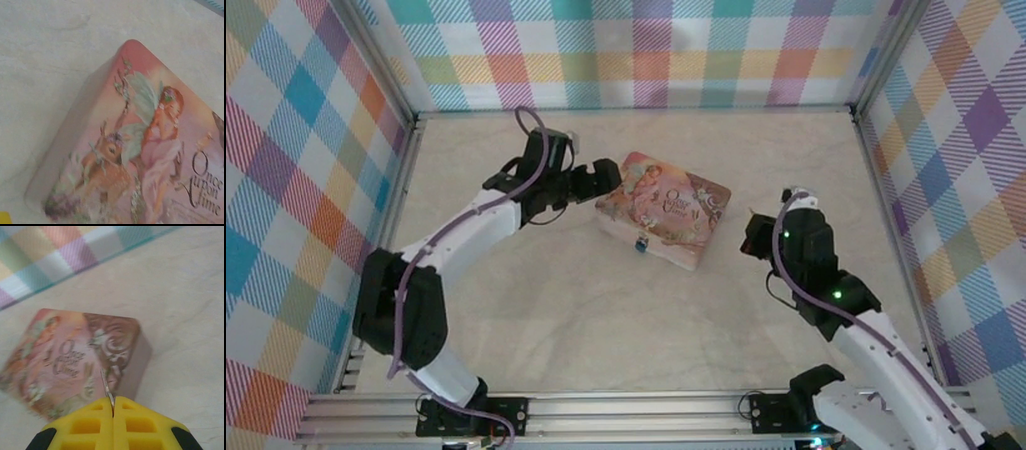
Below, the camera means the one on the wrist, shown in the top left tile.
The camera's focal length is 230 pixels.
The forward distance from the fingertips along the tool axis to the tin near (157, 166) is 106 mm.
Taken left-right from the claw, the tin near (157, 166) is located 34 mm to the right.
